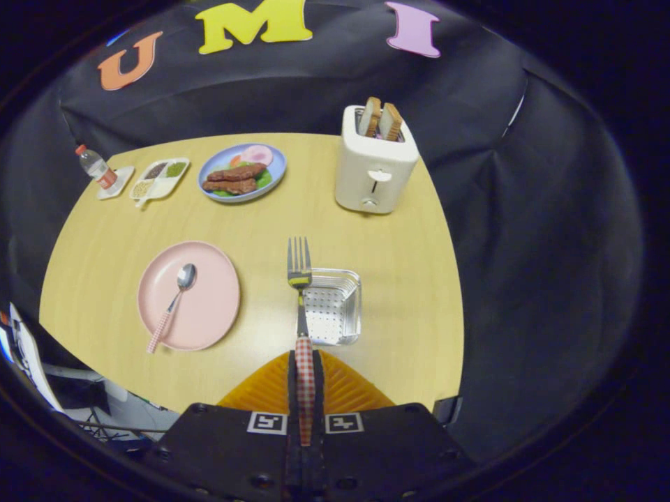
the pink plate at <211, 307> ↔ the counter at <400, 328> distance (m): 0.31
the spoon at <175, 299> depth (from camera) (m): 0.30
camera-to-counter at <400, 328> distance (m): 0.34
estimated depth of the pink plate at <211, 307> (m): 0.31
